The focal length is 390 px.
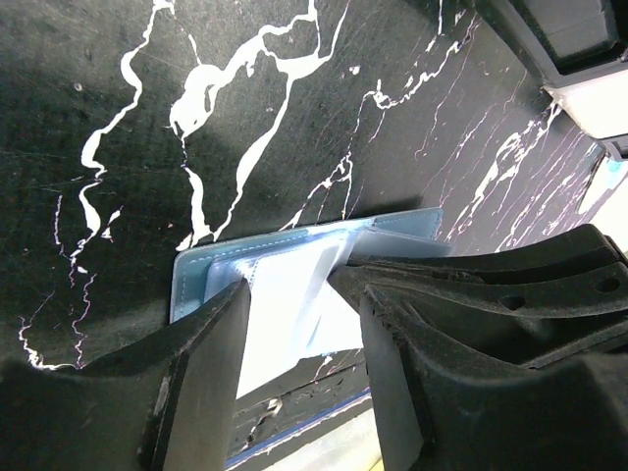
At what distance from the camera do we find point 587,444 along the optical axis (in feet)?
0.105

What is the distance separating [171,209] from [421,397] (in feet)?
0.295

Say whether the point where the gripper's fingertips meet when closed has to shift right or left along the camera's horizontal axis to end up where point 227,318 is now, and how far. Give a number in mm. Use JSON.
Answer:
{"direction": "left", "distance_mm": 21}

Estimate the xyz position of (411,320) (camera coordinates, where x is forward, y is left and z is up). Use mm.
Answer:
(100, -27, -21)

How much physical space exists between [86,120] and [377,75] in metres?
0.096

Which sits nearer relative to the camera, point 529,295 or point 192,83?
point 192,83

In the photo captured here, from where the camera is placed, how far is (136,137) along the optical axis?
0.326ft

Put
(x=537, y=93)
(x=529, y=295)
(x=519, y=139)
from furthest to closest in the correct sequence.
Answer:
(x=519, y=139) → (x=537, y=93) → (x=529, y=295)

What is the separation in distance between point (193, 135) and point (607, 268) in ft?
0.528

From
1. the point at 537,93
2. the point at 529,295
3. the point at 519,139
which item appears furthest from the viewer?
the point at 519,139

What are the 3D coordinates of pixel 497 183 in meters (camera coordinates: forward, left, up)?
(0.278, -0.139, 0.039)

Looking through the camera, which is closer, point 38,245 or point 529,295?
point 38,245

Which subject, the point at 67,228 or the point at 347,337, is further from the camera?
the point at 347,337

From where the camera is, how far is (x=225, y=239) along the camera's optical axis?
0.142 meters

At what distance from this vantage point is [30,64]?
0.077 m

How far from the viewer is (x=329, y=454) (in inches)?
19.54

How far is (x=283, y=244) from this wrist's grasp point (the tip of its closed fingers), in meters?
0.021

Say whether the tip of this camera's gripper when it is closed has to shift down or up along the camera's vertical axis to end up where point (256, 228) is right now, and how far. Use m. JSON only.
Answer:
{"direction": "up", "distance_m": 0.023}

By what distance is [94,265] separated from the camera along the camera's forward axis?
0.115m

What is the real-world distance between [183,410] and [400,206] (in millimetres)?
163

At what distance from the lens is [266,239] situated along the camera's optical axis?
0.154m

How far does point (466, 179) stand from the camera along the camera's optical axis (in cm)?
24.0

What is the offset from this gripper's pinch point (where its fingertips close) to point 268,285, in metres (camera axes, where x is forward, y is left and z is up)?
(0.015, 0.015, -0.001)

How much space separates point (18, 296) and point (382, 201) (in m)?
0.151

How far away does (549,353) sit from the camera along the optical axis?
154 mm

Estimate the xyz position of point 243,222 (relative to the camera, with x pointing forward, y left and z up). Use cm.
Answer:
(14.3, 2.3, 0.6)

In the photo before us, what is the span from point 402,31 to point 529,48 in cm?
4.3
